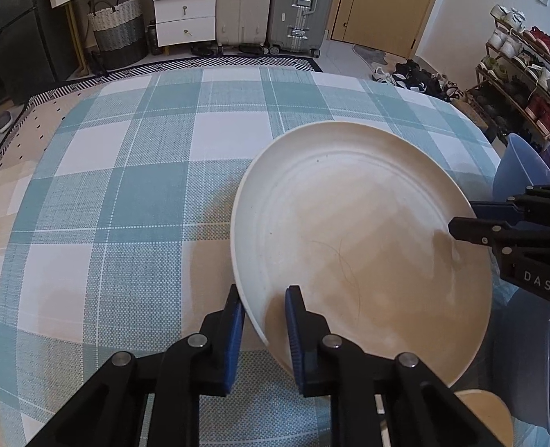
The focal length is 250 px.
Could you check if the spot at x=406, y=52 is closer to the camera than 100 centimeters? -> No.
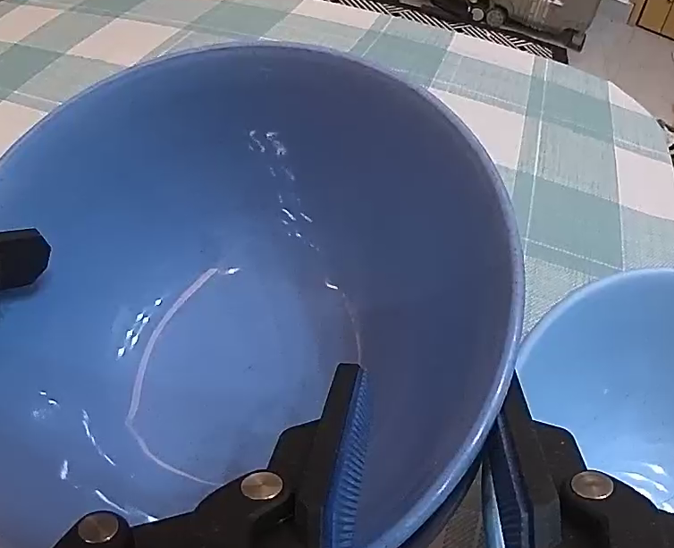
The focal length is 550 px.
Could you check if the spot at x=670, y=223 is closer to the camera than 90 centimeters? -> Yes.
